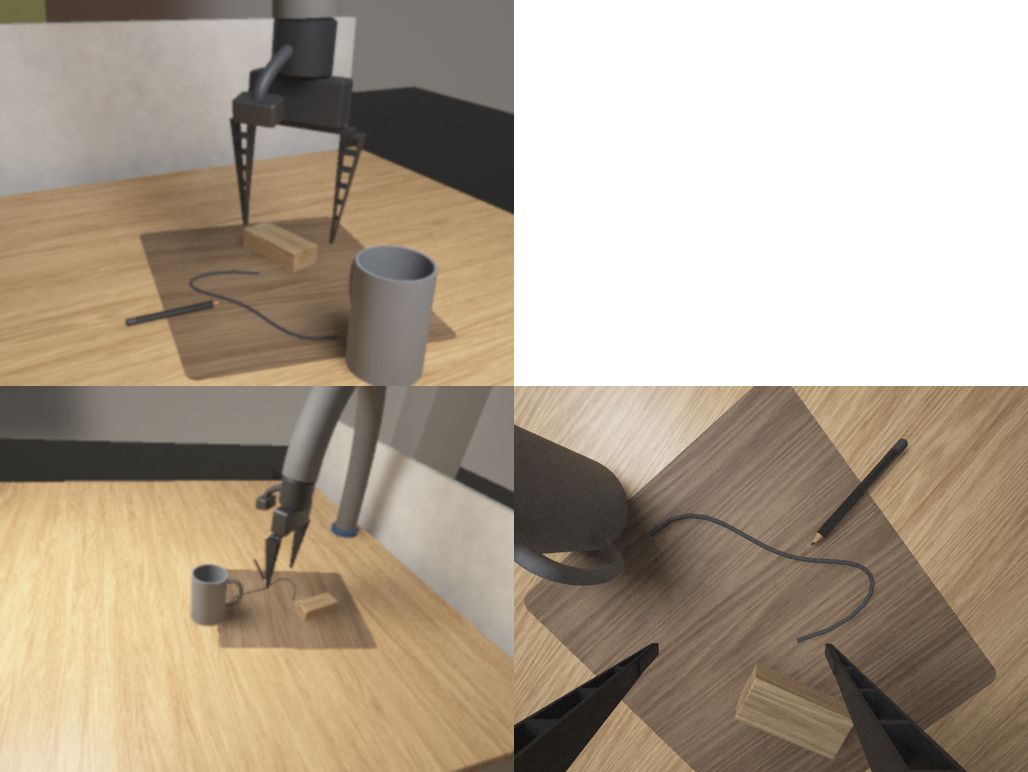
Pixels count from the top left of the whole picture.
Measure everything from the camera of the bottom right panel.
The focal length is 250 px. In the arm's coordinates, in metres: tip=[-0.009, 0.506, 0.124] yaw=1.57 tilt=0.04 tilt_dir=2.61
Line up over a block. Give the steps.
Block: pixel (794, 712)
Where the gripper would land: (749, 612)
Gap right in the picture ≈ 0.038 m
Gap up in the picture ≈ -0.078 m
Picture right, in the arm's axes = (cos(yaw), sin(yaw)) = (cos(1.57), sin(1.57)) = (0.001, 1.000)
Picture up, in the arm's axes = (-sin(yaw), cos(yaw)) = (-1.000, 0.001)
Move = gap right × picture right + gap up × picture up = 0.038 × (0.001, 1.000) + (-0.078) × (-1.000, 0.001) = (0.078, 0.038) m
New position = tip + move = (-0.009, 0.506) + (0.078, 0.038) = (0.069, 0.544) m
Length of the move = √(0.078² + 0.038²) = 0.087 m
Lined up before moving (within 0.02 m)? 0.087 ≥ 0.02, so no
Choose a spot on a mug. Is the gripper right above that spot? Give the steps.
Mug: pixel (565, 510)
Where the gripper would land: (749, 612)
Gap right in the picture ≈ -0.101 m
Gap up in the picture ≈ 0.081 m
Picture right, in the arm's axes = (cos(yaw), sin(yaw)) = (cos(1.57), sin(1.57)) = (0.001, 1.000)
Picture up, in the arm's axes = (-sin(yaw), cos(yaw)) = (-1.000, 0.001)
Move = gap right × picture right + gap up × picture up = -0.101 × (0.001, 1.000) + 0.081 × (-1.000, 0.001) = (-0.081, -0.101) m
New position = tip + move = (-0.009, 0.506) + (-0.081, -0.101) = (-0.090, 0.405) m
Length of the move = √((-0.081)² + (-0.101)²) = 0.129 m
Lined up (within 0.02 m)? 0.129 ≥ 0.02, so no
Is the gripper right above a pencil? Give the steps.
Pencil: pixel (861, 490)
Where the gripper would land: (749, 612)
Gap right in the picture ≈ 0.092 m
Gap up in the picture ≈ 0.104 m
Picture right, in the arm's axes = (cos(yaw), sin(yaw)) = (cos(1.57), sin(1.57)) = (0.001, 1.000)
Picture up, in the arm's axes = (-sin(yaw), cos(yaw)) = (-1.000, 0.001)
Move = gap right × picture right + gap up × picture up = 0.092 × (0.001, 1.000) + 0.104 × (-1.000, 0.001) = (-0.104, 0.092) m
New position = tip + move = (-0.009, 0.506) + (-0.104, 0.092) = (-0.113, 0.598) m
Length of the move = √((-0.104)² + 0.092²) = 0.139 m
Lined up (within 0.02 m)? 0.139 ≥ 0.02, so no
